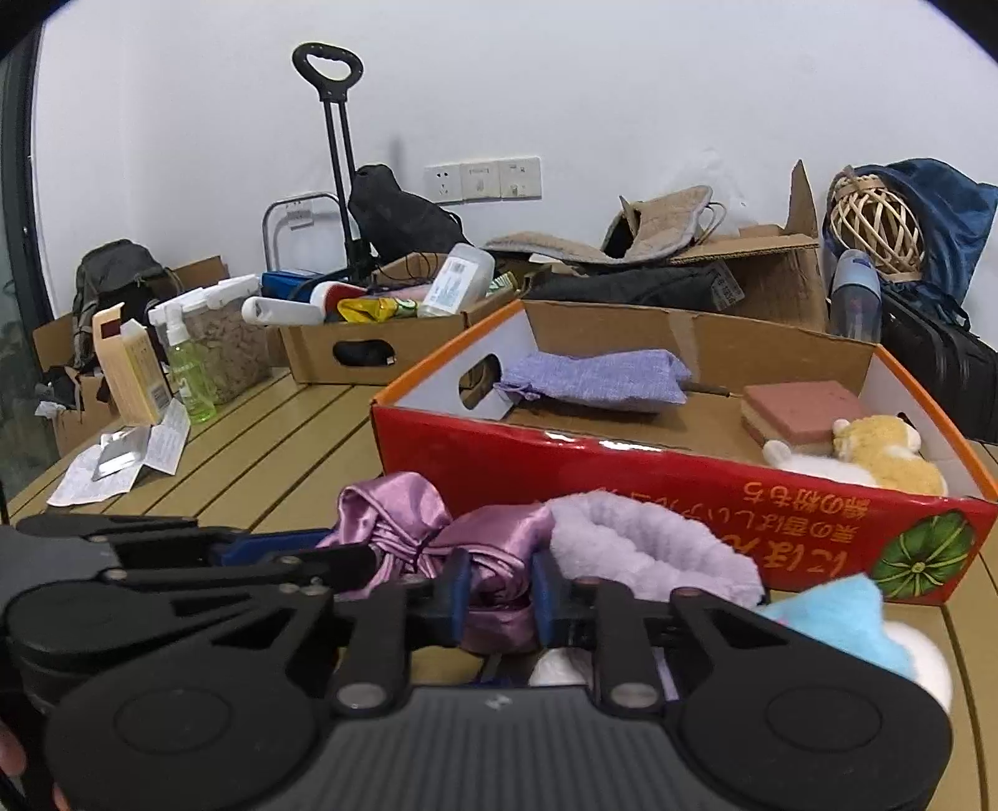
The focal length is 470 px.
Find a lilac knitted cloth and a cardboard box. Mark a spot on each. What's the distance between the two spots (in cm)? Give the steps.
Lilac knitted cloth: at (622, 381), depth ≈ 31.7 cm
Cardboard box: at (691, 457), depth ≈ 17.3 cm
Offset in the image plane ≈ 5.2 cm
Depth offset = 31.7 - 17.3 = 14.4 cm
Total distance = sqrt(offset in the image plane^2 + depth offset^2) = sqrt(5.2^2 + 14.4^2) = 15.3 cm
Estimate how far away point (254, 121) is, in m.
0.870
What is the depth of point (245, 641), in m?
0.070
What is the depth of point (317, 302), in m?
0.448
